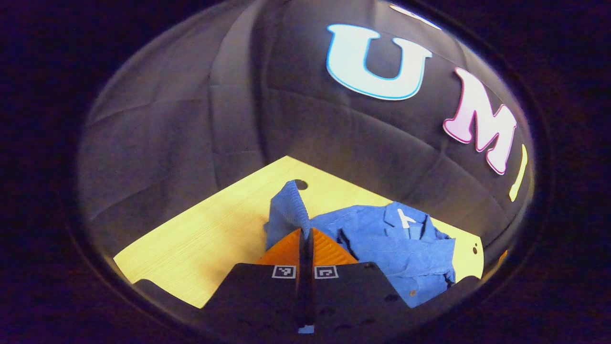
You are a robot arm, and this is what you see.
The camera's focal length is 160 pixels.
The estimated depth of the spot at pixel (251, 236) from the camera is 252mm.
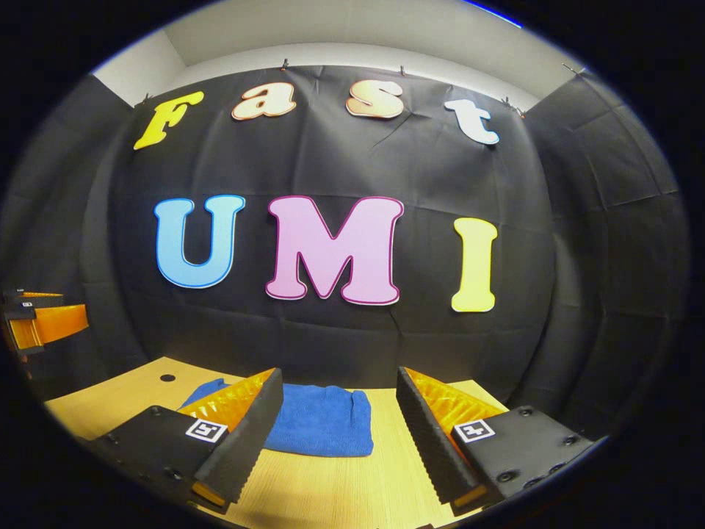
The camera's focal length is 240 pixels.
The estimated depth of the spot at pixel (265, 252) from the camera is 581mm.
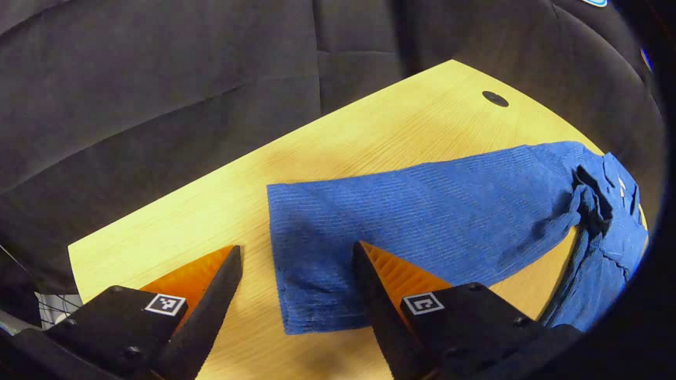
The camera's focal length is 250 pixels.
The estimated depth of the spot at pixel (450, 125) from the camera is 263mm.
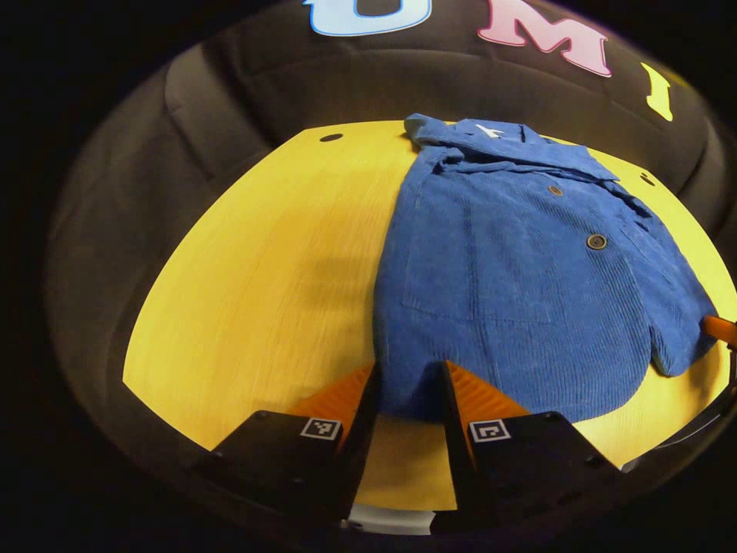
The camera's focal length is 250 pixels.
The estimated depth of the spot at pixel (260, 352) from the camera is 165mm.
